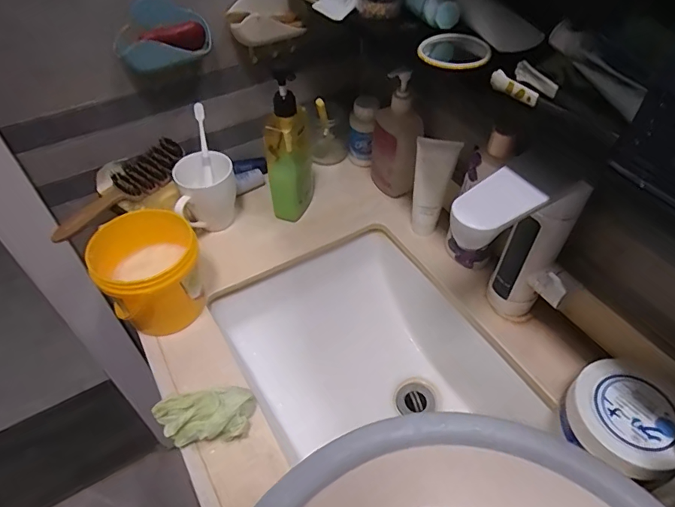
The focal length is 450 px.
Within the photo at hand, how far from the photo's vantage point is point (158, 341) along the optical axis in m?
0.584

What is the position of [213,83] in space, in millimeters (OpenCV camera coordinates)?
(-185, -254, 679)

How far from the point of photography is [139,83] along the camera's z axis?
0.606 meters

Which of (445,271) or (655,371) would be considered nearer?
(655,371)

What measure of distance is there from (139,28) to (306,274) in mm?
397

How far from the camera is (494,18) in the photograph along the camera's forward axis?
1.656 ft

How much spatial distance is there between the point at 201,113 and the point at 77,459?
1015 mm

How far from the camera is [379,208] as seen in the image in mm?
708

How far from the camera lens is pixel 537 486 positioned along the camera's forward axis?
2.003ft

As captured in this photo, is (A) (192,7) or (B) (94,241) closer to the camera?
(B) (94,241)

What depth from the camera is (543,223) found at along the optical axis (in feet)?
1.629

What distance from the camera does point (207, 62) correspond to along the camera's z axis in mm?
647

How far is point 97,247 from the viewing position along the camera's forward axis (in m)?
0.552

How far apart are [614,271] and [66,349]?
1610mm

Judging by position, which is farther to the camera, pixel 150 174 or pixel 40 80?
pixel 40 80

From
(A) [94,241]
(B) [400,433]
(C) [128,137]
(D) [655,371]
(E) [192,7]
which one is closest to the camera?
(B) [400,433]

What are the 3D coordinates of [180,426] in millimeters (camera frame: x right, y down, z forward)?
(-161, 178, 467)

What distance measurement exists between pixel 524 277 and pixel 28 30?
2.174 feet

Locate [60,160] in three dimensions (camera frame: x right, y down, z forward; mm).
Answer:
(-397, -133, 652)

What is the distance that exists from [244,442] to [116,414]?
36.13 inches

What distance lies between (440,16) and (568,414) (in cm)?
43.8

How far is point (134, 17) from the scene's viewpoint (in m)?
0.558

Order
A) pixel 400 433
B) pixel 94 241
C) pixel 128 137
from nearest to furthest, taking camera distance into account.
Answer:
pixel 400 433, pixel 94 241, pixel 128 137
